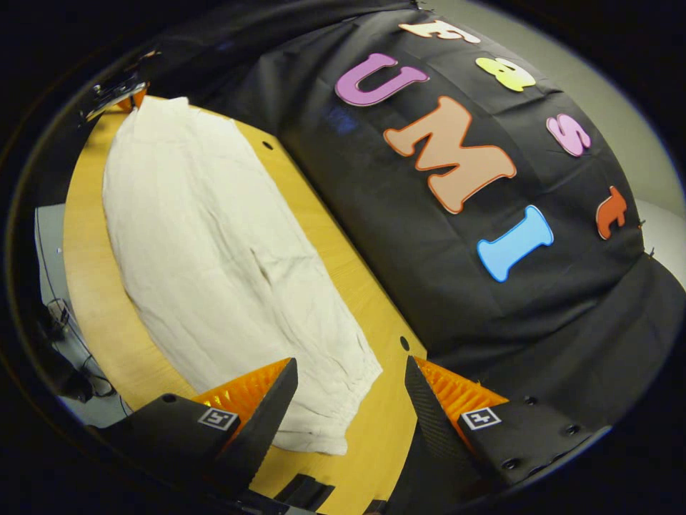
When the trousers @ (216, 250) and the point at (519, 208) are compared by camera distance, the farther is the point at (519, 208).
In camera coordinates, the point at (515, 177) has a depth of fifty-nine centimetres.
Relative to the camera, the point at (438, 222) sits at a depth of seventy-two centimetres.
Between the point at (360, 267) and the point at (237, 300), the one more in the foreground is the point at (237, 300).
